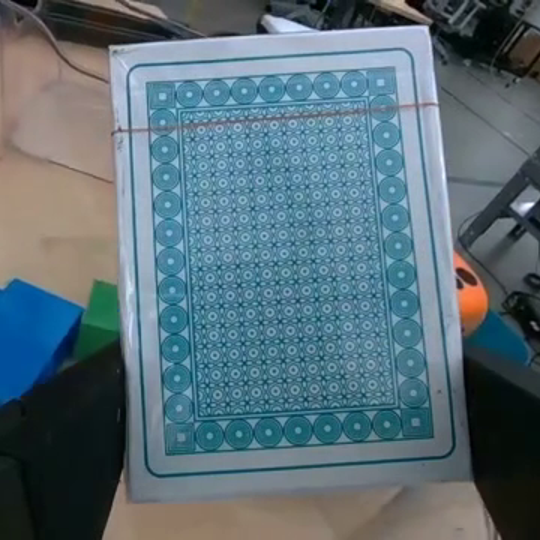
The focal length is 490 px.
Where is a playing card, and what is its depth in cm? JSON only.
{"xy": [281, 257], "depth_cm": 9.6}
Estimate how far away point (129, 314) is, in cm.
9.6
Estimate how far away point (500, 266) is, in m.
2.537
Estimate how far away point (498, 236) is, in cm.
279.4
